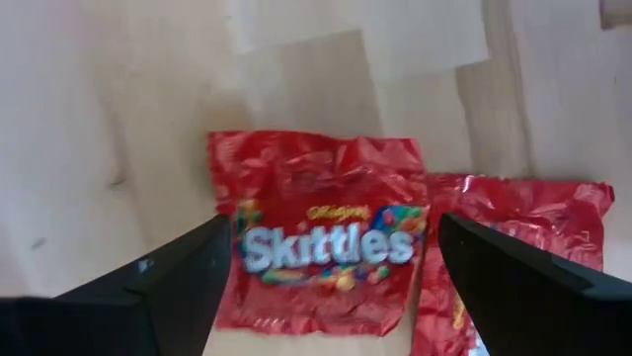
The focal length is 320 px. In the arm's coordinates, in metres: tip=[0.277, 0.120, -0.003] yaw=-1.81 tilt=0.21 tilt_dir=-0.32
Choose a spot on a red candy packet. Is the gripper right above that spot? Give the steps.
Red candy packet: pixel (321, 194)
Spot straight below the gripper: (345, 230)
Gap right in the picture ≈ -0.009 m
Gap up in the picture ≈ 0.013 m
Picture right, in the arm's axes = (cos(yaw), sin(yaw)) = (cos(-1.81), sin(-1.81)) = (-0.237, -0.972)
Picture up, in the arm's axes = (-sin(yaw), cos(yaw)) = (0.972, -0.237)
Move = gap right · picture right + gap up · picture up = -0.009 · (-0.237, -0.972) + 0.013 · (0.972, -0.237) = (0.015, 0.006) m
New position = tip + move = (0.277, 0.120) + (0.015, 0.006) = (0.292, 0.126) m
Length of the move = √(0.015² + 0.006²) = 0.016 m
Lined up (within 0.02 m)? 0.016 < 0.02, so yes
